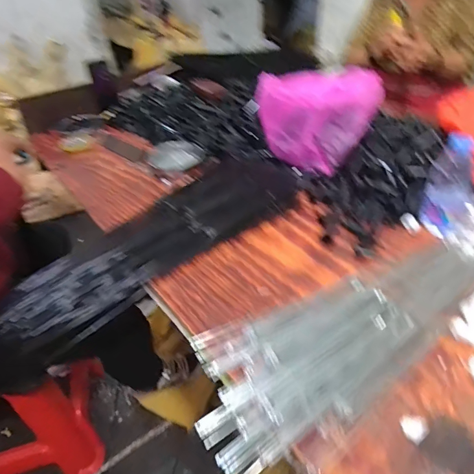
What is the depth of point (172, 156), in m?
0.95
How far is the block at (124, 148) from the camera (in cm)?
102.7
